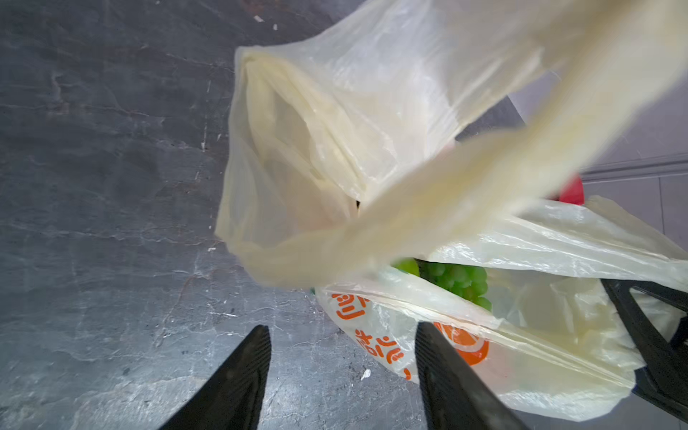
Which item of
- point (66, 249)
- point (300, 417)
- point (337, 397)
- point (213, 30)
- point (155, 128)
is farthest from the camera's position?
point (337, 397)

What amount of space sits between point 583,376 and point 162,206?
0.304 meters

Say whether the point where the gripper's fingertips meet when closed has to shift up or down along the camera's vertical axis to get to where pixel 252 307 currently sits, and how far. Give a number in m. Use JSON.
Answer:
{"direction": "down", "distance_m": 0.023}

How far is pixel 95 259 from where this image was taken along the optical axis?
0.137 meters

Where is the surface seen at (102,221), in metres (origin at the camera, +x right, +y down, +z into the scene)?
(-0.140, 0.009, 0.140)

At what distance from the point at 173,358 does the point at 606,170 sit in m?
0.986

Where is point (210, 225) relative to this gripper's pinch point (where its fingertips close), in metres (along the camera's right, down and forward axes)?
(-0.094, -0.037, 0.077)

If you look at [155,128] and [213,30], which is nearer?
[155,128]

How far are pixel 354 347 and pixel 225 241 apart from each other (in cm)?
15.8

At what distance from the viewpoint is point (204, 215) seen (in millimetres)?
170

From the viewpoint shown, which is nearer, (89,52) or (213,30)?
(89,52)

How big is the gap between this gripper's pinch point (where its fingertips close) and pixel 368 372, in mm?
189

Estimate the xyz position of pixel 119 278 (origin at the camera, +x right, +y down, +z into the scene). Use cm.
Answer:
(-13.3, 4.1, 14.2)

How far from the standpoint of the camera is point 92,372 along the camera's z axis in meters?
0.134

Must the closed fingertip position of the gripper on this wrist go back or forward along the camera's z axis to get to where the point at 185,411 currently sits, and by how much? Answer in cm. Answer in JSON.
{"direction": "back", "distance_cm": 3.6}

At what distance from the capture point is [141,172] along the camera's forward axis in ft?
0.497

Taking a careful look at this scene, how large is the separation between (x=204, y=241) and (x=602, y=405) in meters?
0.298

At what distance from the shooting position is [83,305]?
0.133m

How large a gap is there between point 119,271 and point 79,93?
98mm

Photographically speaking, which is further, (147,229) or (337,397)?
(337,397)

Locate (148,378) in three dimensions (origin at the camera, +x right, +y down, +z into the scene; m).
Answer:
(-0.119, 0.099, 0.147)

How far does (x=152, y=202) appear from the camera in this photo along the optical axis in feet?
0.503

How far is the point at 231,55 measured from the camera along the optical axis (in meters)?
0.187

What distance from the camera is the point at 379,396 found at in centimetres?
25.2

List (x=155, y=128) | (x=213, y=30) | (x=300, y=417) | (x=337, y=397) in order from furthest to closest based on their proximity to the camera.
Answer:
1. (x=337, y=397)
2. (x=300, y=417)
3. (x=213, y=30)
4. (x=155, y=128)

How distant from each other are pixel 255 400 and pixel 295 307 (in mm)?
120

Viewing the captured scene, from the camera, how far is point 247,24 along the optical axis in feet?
0.641
